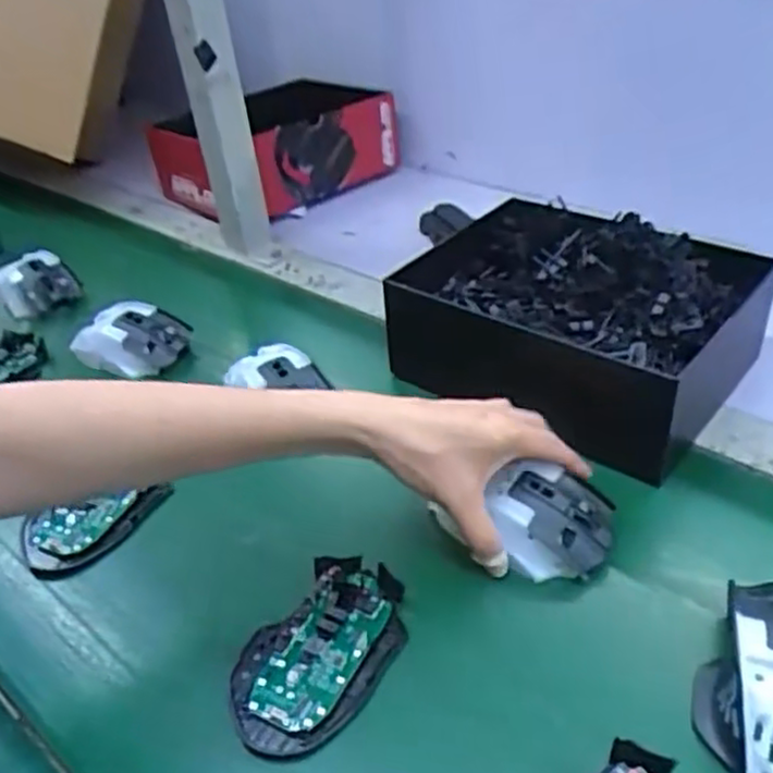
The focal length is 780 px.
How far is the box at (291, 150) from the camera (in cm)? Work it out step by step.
Edges: (160, 187), (395, 116)
Real size ~ 31.9 cm
Apparent size = sqrt((395 - 160)**2 + (187 - 116)**2) = 245 px
Distance = focal length * real size / apparent size = 780 * 31.9 / 245 = 101.6 cm
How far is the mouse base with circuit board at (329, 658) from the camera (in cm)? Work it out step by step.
Edges: (389, 571), (245, 747)
Real size ~ 12.5 cm
Apparent size = sqrt((389 - 245)**2 + (747 - 571)**2) = 227 px
Distance = focal length * real size / apparent size = 780 * 12.5 / 227 = 43.0 cm
